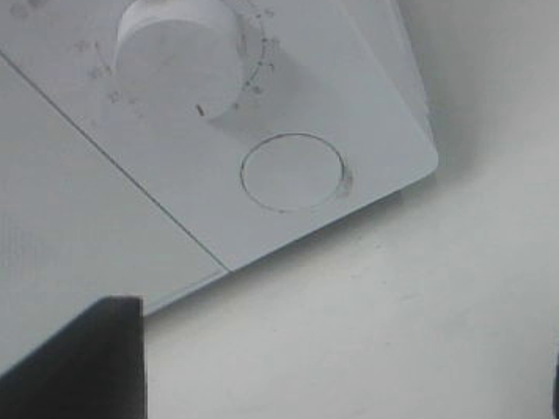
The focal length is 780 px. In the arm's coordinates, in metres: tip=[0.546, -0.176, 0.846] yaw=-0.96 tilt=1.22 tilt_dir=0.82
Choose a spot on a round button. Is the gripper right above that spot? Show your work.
Round button: pixel (294, 173)
Where the gripper would land: below the picture
Error right in the picture ≈ -0.058 m
Error up in the picture ≈ 0.123 m
Picture right, in the arm's axes = (cos(yaw), sin(yaw)) = (cos(-0.96), sin(-0.96)) = (0.574, -0.819)
Picture up, in the arm's axes = (-sin(yaw), cos(yaw)) = (0.819, 0.574)
Move = error right * picture right + error up * picture up = -0.058 * (0.574, -0.819) + 0.123 * (0.819, 0.574) = (0.067, 0.118) m
New position = tip + move = (0.546, -0.176) + (0.067, 0.118) = (0.613, -0.058) m
Distance to move = sqrt(0.067^2 + 0.118^2) = 0.136 m
Lined up (within 0.02 m)? 0.136 >= 0.02, so no
